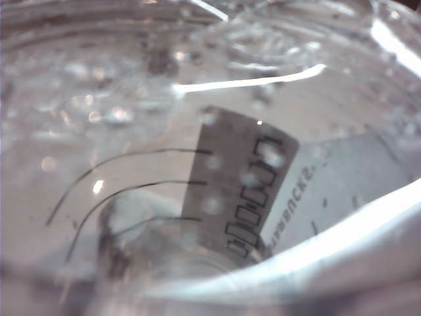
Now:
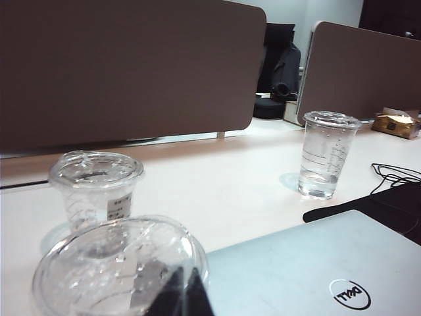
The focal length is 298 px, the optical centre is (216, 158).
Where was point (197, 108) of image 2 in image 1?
out of view
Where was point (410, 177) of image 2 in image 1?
out of view
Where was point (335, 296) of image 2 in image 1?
out of view
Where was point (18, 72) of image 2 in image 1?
out of view
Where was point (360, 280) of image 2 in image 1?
out of view
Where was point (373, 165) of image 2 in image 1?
out of view
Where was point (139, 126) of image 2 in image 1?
out of view
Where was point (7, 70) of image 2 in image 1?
out of view
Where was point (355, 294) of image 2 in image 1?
out of view
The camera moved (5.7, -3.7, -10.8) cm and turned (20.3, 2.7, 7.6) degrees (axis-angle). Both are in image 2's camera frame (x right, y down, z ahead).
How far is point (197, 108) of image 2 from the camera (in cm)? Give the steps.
In image 1: out of view, so can't triangulate
Estimated depth ≈ 77.0 cm
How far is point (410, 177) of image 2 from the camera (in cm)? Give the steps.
In image 1: out of view, so can't triangulate
Estimated depth ≈ 72.0 cm
